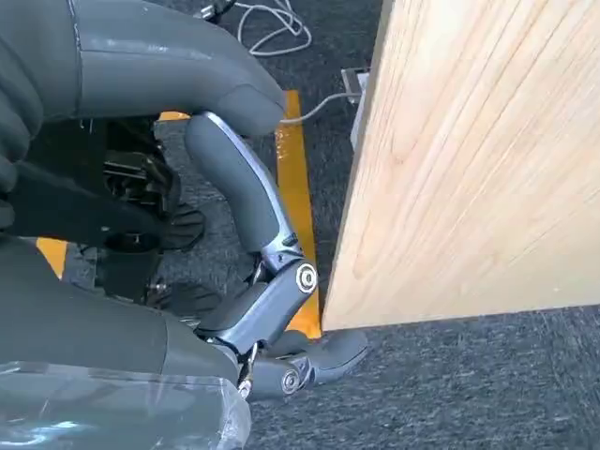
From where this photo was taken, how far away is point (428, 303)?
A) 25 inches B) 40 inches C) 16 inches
A
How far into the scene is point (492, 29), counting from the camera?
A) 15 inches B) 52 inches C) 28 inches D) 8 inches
D
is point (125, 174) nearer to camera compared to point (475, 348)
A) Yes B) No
A
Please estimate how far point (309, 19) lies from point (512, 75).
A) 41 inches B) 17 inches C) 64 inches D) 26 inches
A
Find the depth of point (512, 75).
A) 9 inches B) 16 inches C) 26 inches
A
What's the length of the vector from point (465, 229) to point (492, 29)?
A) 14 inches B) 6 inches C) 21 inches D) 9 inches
D
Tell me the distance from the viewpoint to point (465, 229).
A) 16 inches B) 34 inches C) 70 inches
A
